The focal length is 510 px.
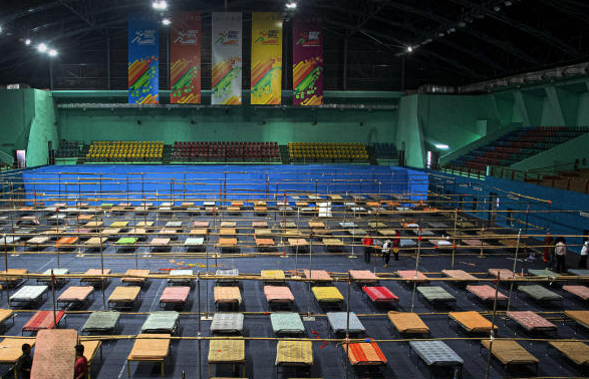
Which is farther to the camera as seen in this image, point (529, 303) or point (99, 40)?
point (99, 40)

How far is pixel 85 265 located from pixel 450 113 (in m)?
30.8

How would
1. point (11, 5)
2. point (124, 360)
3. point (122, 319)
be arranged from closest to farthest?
1. point (124, 360)
2. point (122, 319)
3. point (11, 5)

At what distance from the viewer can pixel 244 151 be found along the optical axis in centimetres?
4070

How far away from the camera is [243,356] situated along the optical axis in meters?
9.66

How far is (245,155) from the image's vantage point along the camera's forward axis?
40.4m

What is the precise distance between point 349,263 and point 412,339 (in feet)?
26.2

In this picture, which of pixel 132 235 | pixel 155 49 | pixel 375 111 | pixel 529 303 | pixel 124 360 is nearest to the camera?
pixel 124 360

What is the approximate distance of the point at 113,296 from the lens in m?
12.8

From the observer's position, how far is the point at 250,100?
1518 inches

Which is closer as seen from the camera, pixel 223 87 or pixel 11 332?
pixel 11 332

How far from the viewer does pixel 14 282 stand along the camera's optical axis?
1479 cm

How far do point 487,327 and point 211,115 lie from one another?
3334 cm

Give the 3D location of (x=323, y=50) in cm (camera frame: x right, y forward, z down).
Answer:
(206, 4063, -1050)

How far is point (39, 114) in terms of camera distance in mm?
36255

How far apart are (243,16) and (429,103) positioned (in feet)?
50.7

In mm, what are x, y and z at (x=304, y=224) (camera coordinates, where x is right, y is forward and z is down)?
(428, 24977, 1708)

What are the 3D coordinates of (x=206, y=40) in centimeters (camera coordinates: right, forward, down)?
(-685, 3966, -1130)

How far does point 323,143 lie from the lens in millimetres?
43021

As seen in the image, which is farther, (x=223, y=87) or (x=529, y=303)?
(x=223, y=87)

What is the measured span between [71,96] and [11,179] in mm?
11084

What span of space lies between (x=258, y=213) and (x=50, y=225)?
978 cm

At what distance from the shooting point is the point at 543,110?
118 feet
